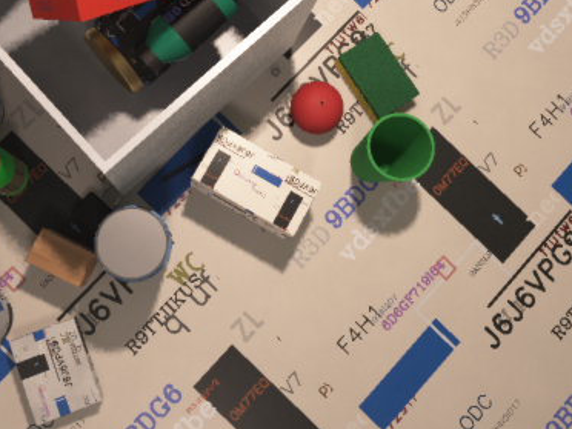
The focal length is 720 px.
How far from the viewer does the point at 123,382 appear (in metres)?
0.785

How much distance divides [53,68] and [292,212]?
1.040 ft

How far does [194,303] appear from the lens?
0.801 m

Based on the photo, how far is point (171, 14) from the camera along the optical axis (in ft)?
2.247

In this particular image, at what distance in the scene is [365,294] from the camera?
0.831 m

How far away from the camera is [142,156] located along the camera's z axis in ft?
2.148

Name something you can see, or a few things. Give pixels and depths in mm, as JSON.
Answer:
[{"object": "cup", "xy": [394, 149], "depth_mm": 821}]

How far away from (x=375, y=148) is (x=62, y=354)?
1.353 feet

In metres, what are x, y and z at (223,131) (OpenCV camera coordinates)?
(-0.064, -0.085, 0.737)

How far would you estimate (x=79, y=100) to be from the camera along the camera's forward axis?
792 mm

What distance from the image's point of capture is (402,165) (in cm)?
80.1

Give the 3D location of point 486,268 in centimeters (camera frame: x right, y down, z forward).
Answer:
(22.9, 6.1, 85.4)

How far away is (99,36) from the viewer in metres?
0.720
